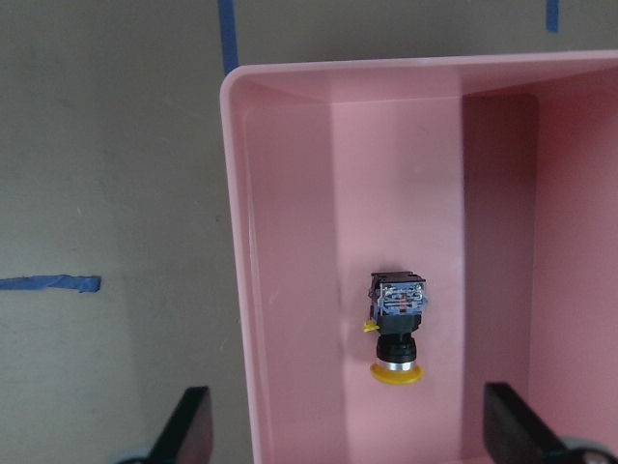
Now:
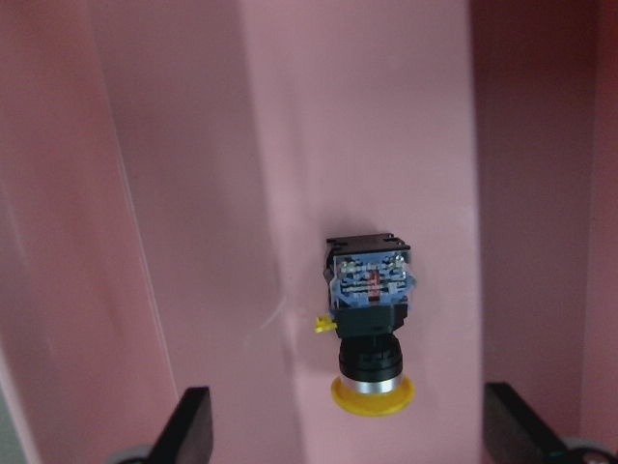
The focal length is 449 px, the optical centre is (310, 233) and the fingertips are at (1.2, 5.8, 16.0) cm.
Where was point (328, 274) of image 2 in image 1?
[373, 295]
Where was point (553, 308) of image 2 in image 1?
[510, 322]
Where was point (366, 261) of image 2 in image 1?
[399, 287]
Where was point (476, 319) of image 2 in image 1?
[461, 327]
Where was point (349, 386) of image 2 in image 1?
[382, 366]
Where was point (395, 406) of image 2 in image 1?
[412, 378]
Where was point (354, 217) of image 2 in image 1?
[388, 261]
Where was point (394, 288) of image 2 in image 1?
[415, 305]
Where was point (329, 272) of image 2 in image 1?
[373, 294]
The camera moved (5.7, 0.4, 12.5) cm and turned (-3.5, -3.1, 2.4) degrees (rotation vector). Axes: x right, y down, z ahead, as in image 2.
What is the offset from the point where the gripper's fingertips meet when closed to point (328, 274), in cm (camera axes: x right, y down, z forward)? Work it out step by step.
In image 1: (373, 295)
Lens distortion: small
Corrected for the turn = (373, 295) rotated by (3.5, 3.1, -2.4) degrees = (399, 264)
Disparity in x = 399 - 328 = 71 px
Pixels from centre = 399 - 310 = 89 px
Depth = (focal length · move right - pixels from centre · move ahead) / disparity = (449 · 5.7 - 89 · 12.5) / 71 = (2559.3 - 1112.5) / 71 = 1446.8 / 71 = 20.4 cm
Right of the camera = (x - centre x) · depth / focal length = (328 - 310) · 20.4 / 449 = 0.8 cm
Down from the camera = (y - centre y) · depth / focal length = (274 - 233) · 20.4 / 449 = 1.9 cm
From the fingertips = (right, down, depth) - fingertips = (0.8, 1.9, 20.4) - (1.2, 5.8, 16.0) = (-0.4, -3.9, 4.4) cm
Would the fingertips close on that exact spot? no
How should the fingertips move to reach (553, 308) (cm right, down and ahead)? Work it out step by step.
In image 1: (510, 322)
Lens distortion: small, but the parallax is too slight for a reliable depth
Depth by eye ≈ 23.1 cm
Right of the camera = (x - centre x) · depth / focal length = (553 - 310) · 23.1 / 449 = 12.5 cm
Down from the camera = (y - centre y) · depth / focal length = (308 - 233) · 23.1 / 449 = 3.9 cm
From the fingertips = (right, down, depth) - fingertips = (12.5, 3.9, 23.1) - (1.2, 5.8, 16.0) = (11.3, -1.9, 7.1) cm
Would the fingertips close on that exact spot? no
